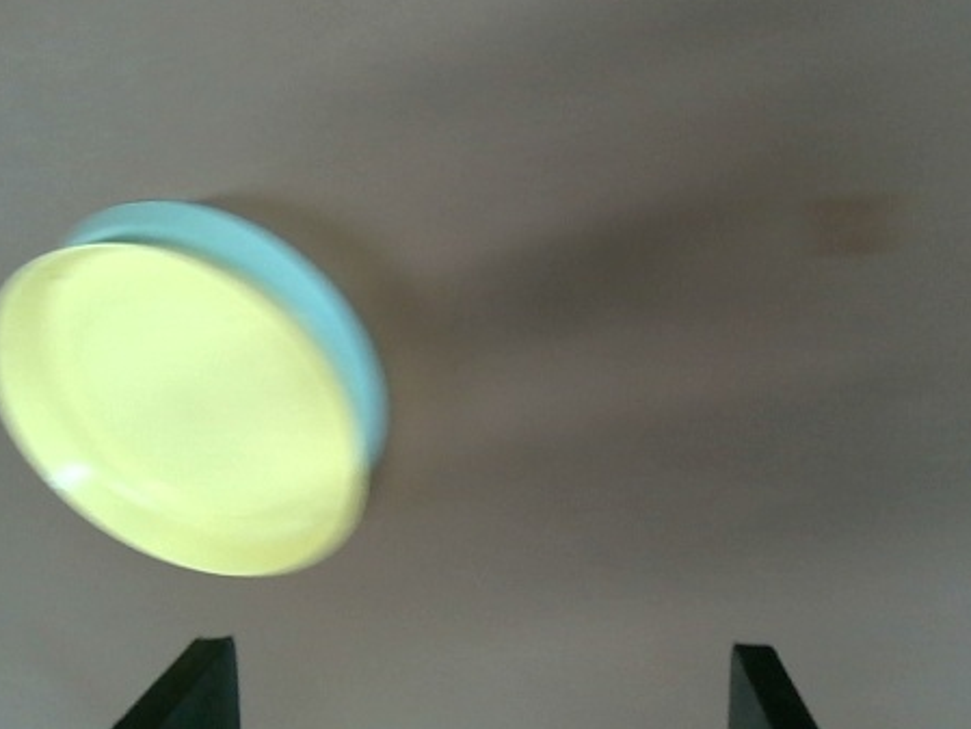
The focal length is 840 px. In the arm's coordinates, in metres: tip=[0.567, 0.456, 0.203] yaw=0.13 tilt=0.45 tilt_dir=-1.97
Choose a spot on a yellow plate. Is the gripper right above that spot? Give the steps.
Yellow plate: pixel (167, 399)
Spot straight below the gripper: (633, 262)
Error right in the picture ≈ -0.223 m
Error up in the picture ≈ -0.084 m
Picture right, in the arm's axes = (cos(yaw), sin(yaw)) = (cos(0.13), sin(0.13)) = (0.992, 0.130)
Picture up, in the arm's axes = (-sin(yaw), cos(yaw)) = (-0.130, 0.992)
Move = error right × picture right + error up × picture up = -0.223 × (0.992, 0.130) + (-0.084) × (-0.130, 0.992) = (-0.210, -0.112) m
Goal = tip + move = (0.567, 0.456) + (-0.210, -0.112) = (0.357, 0.344) m
Distance to move = √((-0.210)² + (-0.112)²) = 0.238 m
Lined up (within 0.02 m)? 0.238 ≥ 0.02, so no
